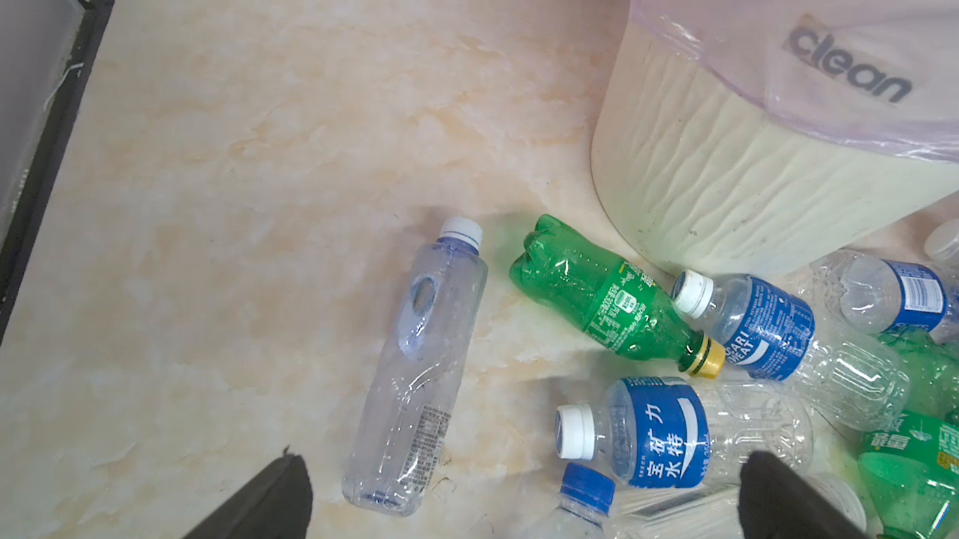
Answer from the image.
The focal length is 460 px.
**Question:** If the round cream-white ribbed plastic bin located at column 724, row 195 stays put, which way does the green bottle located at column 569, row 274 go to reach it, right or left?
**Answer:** right

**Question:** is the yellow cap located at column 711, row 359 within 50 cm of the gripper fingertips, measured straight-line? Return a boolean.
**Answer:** true

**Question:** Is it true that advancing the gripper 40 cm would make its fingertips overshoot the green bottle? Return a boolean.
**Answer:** true

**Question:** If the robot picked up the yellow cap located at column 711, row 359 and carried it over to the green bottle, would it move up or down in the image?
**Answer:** up

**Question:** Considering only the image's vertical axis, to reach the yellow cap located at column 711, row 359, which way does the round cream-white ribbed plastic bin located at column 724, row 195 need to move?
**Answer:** down

